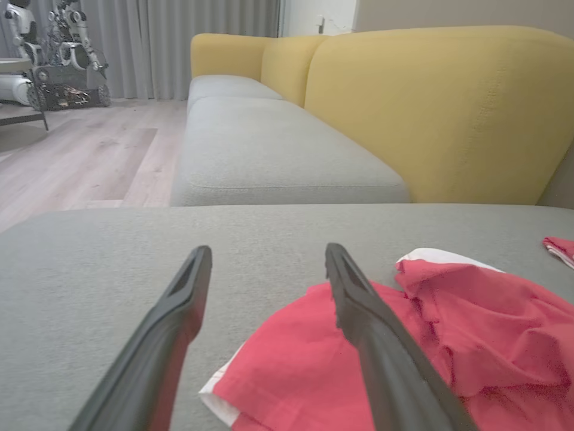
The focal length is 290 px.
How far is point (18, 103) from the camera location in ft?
8.189

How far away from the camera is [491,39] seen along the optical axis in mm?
613

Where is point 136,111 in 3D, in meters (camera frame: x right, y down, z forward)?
(-1.403, -0.972, 2.656)

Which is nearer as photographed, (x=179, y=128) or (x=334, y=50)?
(x=334, y=50)

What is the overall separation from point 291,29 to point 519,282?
3072 mm

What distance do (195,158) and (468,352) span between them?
649mm

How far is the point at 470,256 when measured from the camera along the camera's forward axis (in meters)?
0.364

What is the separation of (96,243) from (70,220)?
0.294ft

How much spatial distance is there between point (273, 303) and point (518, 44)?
0.687m

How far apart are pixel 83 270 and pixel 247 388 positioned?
0.220m

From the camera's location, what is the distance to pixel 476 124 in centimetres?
62.6

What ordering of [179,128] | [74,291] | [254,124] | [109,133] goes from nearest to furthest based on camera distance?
[74,291] → [254,124] → [109,133] → [179,128]

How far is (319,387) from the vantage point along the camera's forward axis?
0.194 m

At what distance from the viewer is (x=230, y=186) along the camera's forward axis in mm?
604

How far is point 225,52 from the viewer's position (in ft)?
8.320

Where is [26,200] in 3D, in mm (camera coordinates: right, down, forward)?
(-1055, -65, 1091)

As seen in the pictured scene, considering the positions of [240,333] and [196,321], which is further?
[240,333]

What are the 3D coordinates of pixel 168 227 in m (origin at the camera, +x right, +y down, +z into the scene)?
(-0.155, 0.016, 0.373)

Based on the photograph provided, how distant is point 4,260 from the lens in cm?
29.5

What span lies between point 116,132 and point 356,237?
86.02 inches

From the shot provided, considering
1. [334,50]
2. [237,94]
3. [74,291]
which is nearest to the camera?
[74,291]

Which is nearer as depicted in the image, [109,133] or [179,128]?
[109,133]

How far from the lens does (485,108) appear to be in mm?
611
